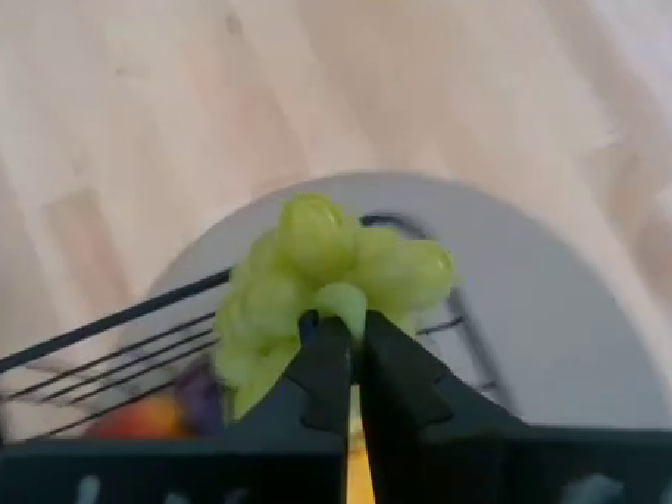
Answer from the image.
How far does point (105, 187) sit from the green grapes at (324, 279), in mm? 254 mm
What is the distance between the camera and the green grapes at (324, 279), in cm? 11.2 cm
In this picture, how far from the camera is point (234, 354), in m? 0.123 m
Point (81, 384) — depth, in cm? 25.3 cm
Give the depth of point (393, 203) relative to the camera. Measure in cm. 33.4 cm
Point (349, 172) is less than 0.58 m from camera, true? Yes
